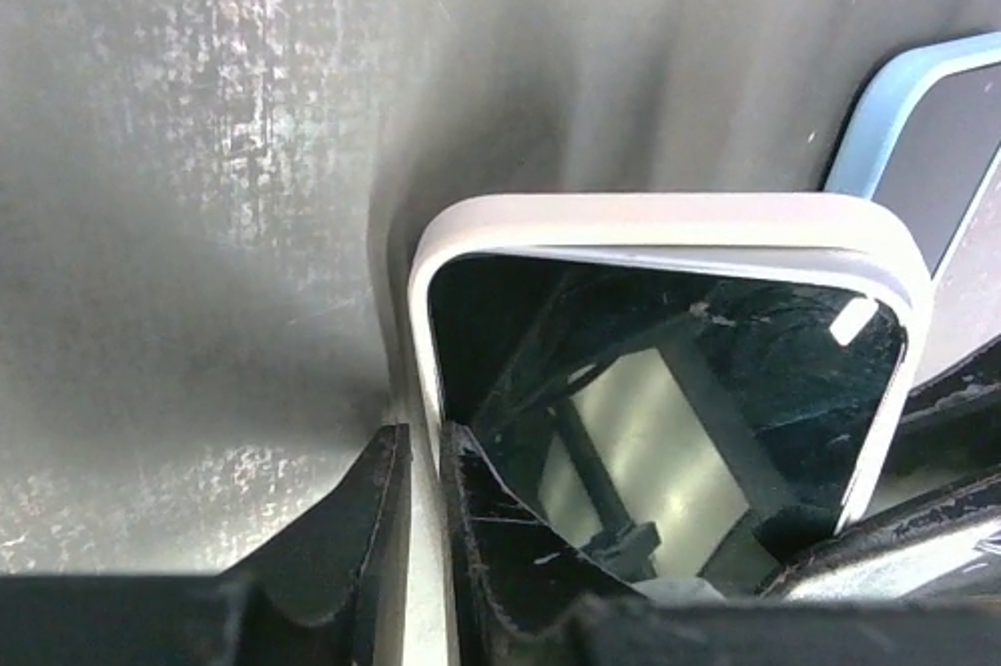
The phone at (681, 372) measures 2.9 inches across.
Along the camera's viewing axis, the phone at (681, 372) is 4.8 inches out.
